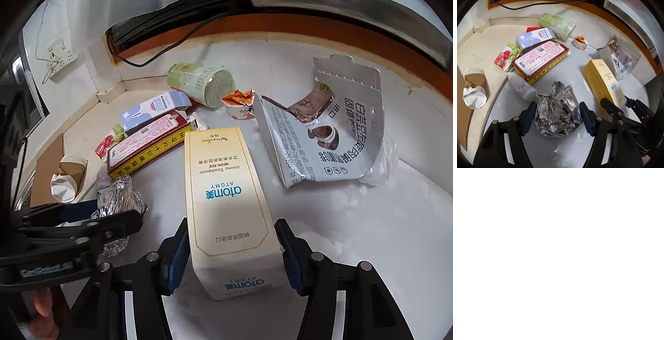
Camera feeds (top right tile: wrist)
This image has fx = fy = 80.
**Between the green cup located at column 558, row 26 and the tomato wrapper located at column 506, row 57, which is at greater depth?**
The green cup

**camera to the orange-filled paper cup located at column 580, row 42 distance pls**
8.3 in

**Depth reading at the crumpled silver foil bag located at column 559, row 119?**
3.5 in

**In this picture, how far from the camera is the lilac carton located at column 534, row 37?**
6.1 in

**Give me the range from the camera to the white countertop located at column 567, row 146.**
4.0 in

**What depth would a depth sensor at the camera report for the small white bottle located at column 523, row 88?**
4.3 in

